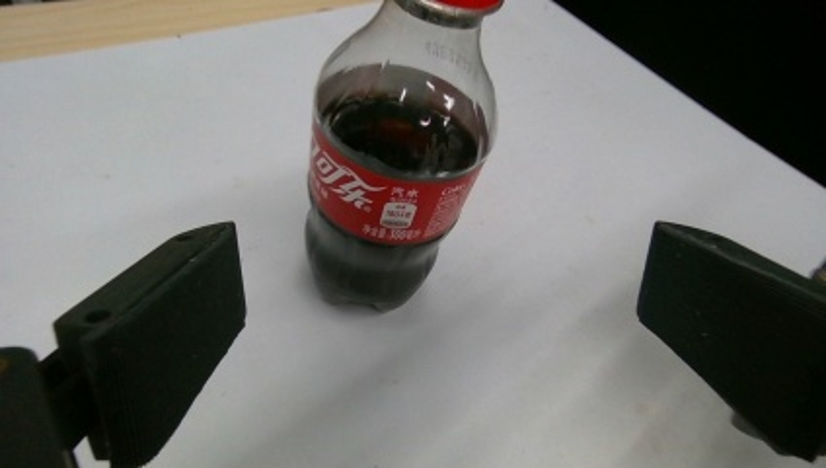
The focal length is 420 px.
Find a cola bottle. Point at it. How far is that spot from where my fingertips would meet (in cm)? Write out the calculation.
Where the fingertips would meet: at (450, 241), depth ≈ 11.2 cm
Cola bottle: at (394, 170), depth ≈ 12.5 cm
Ahead = object depth − fingertip depth = 12.5 − 11.2 = 1.3 cm
Right of the fingertips ≈ -1.5 cm
Down from the fingertips ≈ -2.1 cm
Straight-line distance = √(ahead² + right² + down²) = √(1.3² + (-1.5)² + (-2.1)²) = 2.9 cm
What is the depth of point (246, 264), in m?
0.21
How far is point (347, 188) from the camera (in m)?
0.14
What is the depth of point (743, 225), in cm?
31.3
